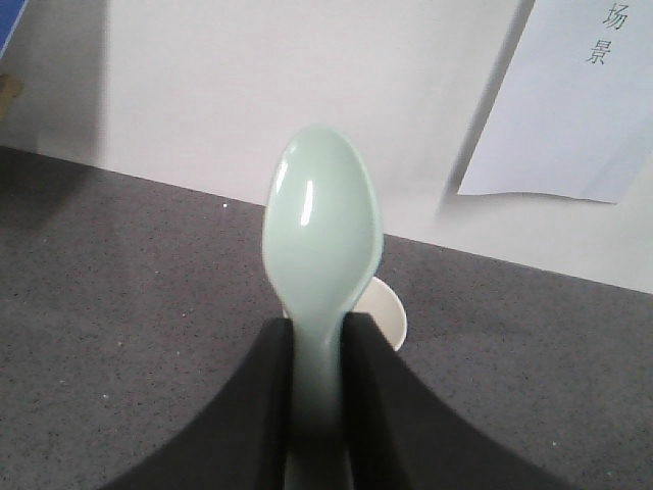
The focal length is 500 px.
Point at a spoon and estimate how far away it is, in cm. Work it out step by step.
Position in the image: (322, 230)
Edge pixels: (322, 127), (322, 446)
Span in the image = 446 - 127 = 319 px
Real span: about 8.0 cm
Distance from the camera = focal length * real span / span in the image = 500 * 8.0 / 319 = 12.5 cm
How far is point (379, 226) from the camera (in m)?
0.126
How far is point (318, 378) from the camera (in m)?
0.107
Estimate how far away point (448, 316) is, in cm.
53.6
